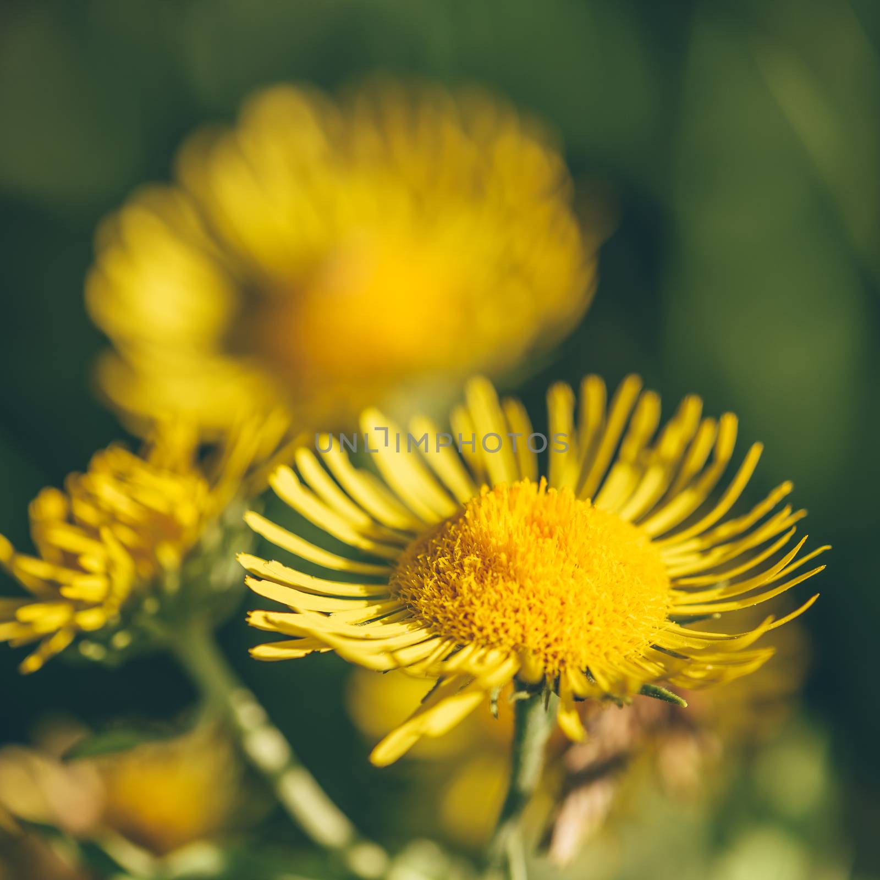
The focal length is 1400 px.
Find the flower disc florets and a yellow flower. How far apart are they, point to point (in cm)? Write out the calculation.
Flower disc florets: at (539, 577), depth ≈ 8.2 cm
Yellow flower: at (531, 556), depth ≈ 8.3 cm
Gap across the image ≈ 0.1 cm
Depth gap = 8.3 - 8.2 = 0.1 cm
Distance = √(gap across the image² + depth gap²) = √(0.1² + 0.1²) = 0.1 cm
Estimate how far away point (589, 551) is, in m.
0.083
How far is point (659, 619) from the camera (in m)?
0.084
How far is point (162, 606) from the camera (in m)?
0.093
